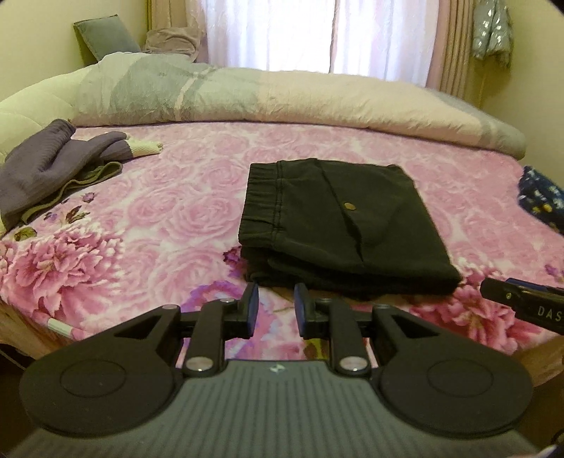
### Of the point at (357, 301) and the point at (405, 158), which has the smaller depth?
point at (357, 301)

### Of the point at (473, 169) and the point at (90, 214), which has the smaller depth?
point at (90, 214)

### Of the point at (357, 283) and the point at (245, 65), which has the smaller depth?
point at (357, 283)

### what is distance of the point at (203, 30) to the camera
Use centimeters. Just the number.
155.0

### Estimate the true distance between the point at (357, 301) and the point at (245, 65). Use centimeters. Just the number.
200.6

### Not the pixel distance, the real one: how far is the point at (405, 158) from the point at (203, 30)? Use centimeters. Just the number.
183.5

### Between the point at (473, 169) and the point at (357, 283), what's the distance? Use centimeters. Just the number.
69.8

